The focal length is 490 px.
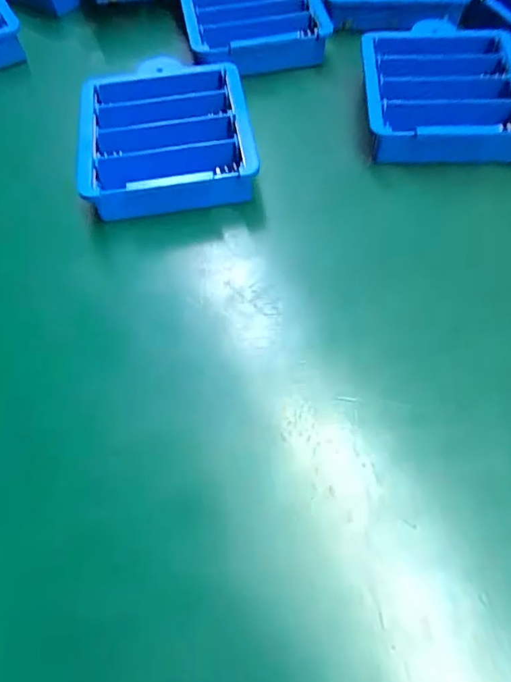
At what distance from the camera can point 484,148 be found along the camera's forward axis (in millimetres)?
180

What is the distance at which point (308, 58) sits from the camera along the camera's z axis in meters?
0.22

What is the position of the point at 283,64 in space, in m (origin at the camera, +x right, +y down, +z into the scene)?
(0.013, -0.125, 0.221)

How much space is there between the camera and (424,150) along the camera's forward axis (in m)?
0.18

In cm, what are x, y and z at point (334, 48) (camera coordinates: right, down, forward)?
(3.7, -13.7, 22.9)

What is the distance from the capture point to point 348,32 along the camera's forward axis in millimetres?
230

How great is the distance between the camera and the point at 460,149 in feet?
0.59

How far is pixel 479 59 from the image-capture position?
19.3 centimetres

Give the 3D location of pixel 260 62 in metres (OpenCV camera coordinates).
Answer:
(0.002, -0.122, 0.216)

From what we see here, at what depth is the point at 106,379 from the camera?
3.080 ft

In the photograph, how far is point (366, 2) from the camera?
21.8cm

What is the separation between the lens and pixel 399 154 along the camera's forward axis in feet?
0.60
